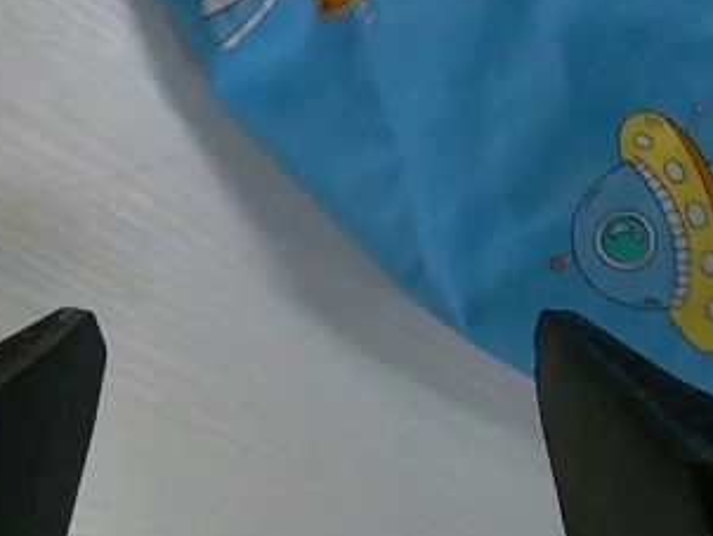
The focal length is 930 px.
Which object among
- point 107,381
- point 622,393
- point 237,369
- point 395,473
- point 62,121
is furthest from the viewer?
point 395,473

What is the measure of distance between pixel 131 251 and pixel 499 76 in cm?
9.9

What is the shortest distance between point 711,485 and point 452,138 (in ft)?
0.491

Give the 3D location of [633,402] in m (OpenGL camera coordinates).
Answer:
(0.030, -0.015, -0.102)

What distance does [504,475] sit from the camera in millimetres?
308

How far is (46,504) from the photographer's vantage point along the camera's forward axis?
4.93 inches

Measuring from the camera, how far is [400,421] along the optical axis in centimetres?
27.2

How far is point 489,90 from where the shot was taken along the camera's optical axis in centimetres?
22.6

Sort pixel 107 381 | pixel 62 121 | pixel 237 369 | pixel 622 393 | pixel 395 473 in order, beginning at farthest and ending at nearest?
pixel 395 473 > pixel 237 369 > pixel 107 381 > pixel 62 121 > pixel 622 393

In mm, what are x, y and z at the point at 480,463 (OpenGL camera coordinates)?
(40, -62, -299)

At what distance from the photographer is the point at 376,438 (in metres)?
0.268

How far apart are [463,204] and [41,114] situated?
98 millimetres

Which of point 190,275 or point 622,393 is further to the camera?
point 190,275

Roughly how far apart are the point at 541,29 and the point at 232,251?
0.096 metres

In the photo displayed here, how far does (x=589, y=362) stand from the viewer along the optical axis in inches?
4.68

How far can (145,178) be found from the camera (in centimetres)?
20.4

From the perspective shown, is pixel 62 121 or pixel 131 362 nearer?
pixel 62 121

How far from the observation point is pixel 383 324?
257mm

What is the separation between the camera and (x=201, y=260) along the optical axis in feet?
0.717

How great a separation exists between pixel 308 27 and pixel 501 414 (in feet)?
0.484

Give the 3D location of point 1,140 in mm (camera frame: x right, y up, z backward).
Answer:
(-71, 26, -184)

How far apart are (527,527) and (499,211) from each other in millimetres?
147

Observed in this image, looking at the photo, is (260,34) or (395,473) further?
(395,473)
